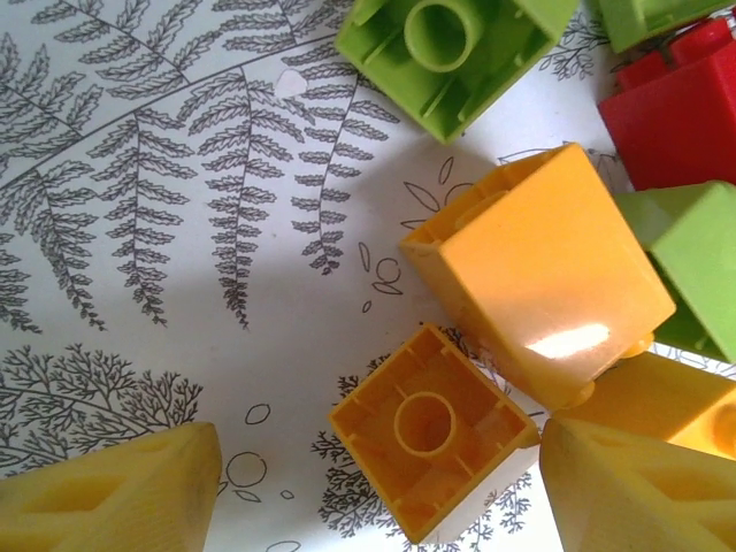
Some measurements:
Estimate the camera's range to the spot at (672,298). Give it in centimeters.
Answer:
9.0 cm.
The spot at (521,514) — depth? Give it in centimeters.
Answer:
11.9 cm.
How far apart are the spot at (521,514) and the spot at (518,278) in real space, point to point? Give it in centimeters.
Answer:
7.7 cm.
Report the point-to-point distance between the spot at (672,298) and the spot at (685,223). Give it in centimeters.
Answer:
1.6 cm.
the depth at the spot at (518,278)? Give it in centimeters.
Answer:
7.8 cm.
